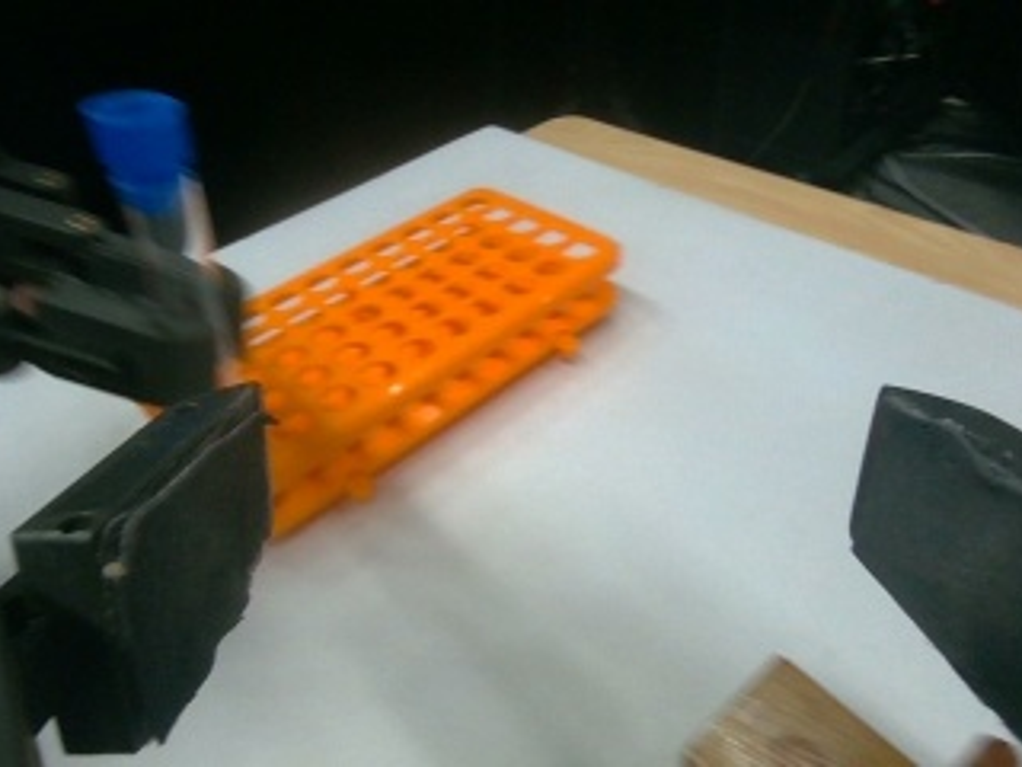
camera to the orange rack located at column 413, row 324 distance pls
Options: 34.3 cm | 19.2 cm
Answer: 34.3 cm
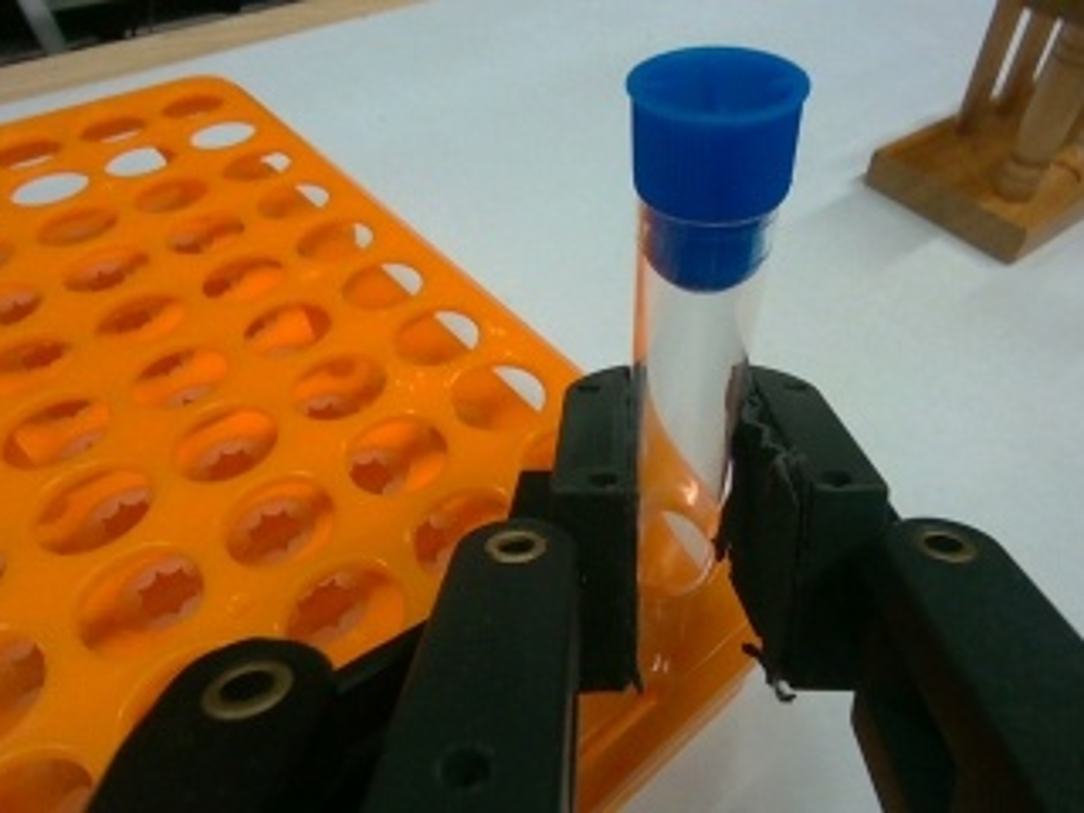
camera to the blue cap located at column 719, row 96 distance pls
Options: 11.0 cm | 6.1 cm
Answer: 6.1 cm
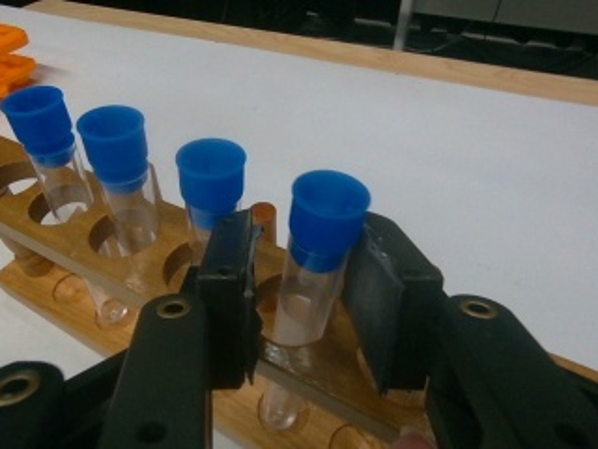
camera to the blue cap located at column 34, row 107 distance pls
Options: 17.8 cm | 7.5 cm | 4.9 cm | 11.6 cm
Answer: 11.6 cm
